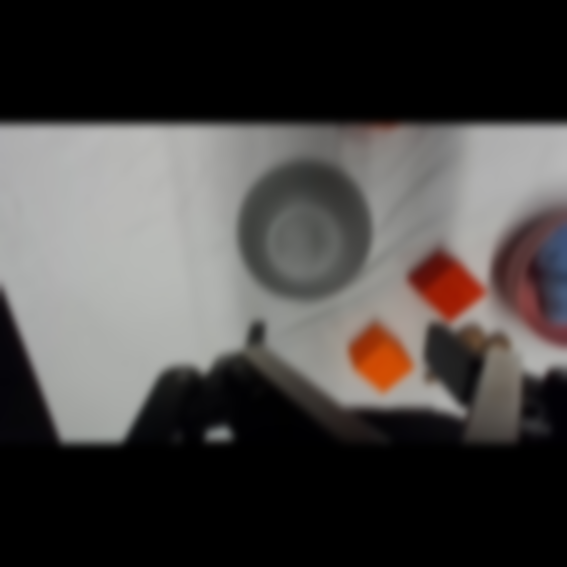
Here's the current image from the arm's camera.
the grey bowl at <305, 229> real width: 6.1 in.
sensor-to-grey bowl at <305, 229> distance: 13.3 in.
